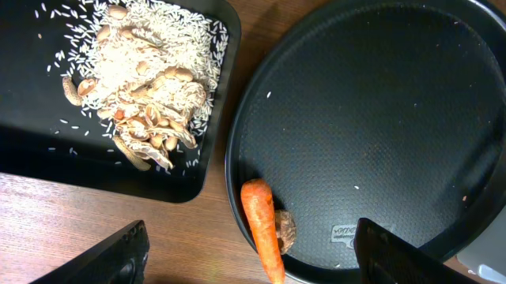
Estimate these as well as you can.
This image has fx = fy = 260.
how much distance between gripper fingers and the carrot
0.169 metres.

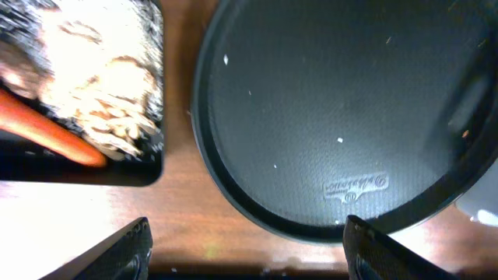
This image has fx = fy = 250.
how much distance between gripper fingers and the carrot
0.266 metres.

